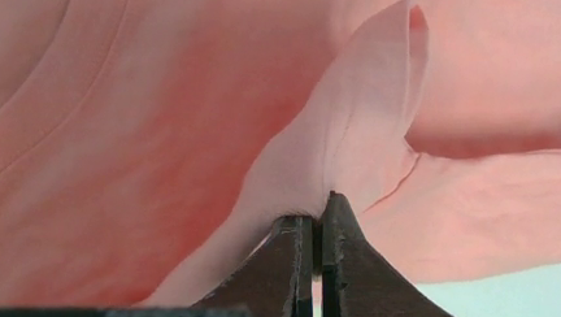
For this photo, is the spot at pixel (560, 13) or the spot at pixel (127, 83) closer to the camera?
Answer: the spot at pixel (127, 83)
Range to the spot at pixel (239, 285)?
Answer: about 0.09 metres
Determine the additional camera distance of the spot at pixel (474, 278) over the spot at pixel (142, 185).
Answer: about 0.13 metres
